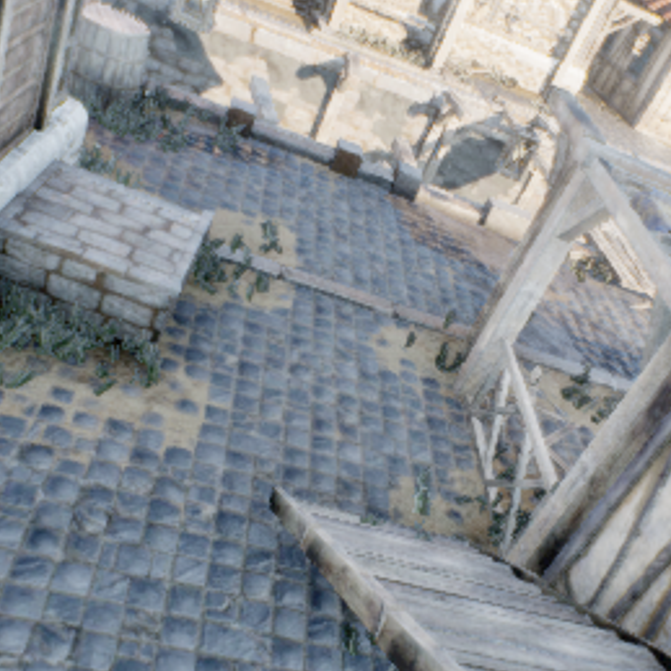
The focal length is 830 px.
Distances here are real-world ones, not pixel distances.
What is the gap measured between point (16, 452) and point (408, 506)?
323cm

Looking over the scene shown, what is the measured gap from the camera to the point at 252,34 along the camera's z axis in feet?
58.0

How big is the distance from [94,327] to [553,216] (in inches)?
174

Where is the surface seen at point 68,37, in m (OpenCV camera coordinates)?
(-2.55, -2.88, 8.38)

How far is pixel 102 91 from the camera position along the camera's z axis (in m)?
11.2

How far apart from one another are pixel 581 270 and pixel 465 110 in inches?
263

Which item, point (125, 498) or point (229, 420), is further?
point (229, 420)

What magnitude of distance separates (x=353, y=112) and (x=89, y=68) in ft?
29.8

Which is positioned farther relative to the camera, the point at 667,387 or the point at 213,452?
the point at 213,452

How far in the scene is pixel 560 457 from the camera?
29.0ft

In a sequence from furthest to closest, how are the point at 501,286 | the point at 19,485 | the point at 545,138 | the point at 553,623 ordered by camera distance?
1. the point at 545,138
2. the point at 501,286
3. the point at 19,485
4. the point at 553,623

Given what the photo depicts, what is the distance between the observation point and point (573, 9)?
2237 centimetres

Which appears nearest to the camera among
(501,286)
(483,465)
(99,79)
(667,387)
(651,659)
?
(651,659)

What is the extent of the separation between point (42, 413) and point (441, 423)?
388cm

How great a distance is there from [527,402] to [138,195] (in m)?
4.30

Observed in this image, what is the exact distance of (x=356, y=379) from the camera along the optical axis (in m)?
8.59

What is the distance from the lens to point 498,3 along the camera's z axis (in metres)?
21.9

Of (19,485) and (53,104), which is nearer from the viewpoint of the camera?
(19,485)

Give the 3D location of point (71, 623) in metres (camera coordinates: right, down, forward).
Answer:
(-1.63, 1.81, 5.27)

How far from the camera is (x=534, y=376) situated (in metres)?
10.0

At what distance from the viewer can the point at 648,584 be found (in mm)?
4741

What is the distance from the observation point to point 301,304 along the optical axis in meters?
9.39

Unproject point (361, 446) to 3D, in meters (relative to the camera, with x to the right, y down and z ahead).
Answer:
(0.27, 1.06, 7.73)
